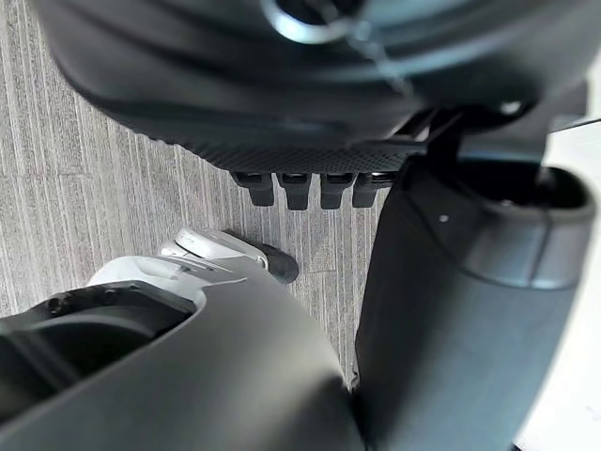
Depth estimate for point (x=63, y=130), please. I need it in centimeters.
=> 51.2 centimeters
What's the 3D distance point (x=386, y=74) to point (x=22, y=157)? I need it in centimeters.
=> 72.5 centimeters
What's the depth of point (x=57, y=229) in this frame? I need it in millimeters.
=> 532 millimeters
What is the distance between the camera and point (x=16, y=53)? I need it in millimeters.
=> 478 millimeters
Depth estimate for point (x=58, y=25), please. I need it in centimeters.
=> 4.1 centimeters
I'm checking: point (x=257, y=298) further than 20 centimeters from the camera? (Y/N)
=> N
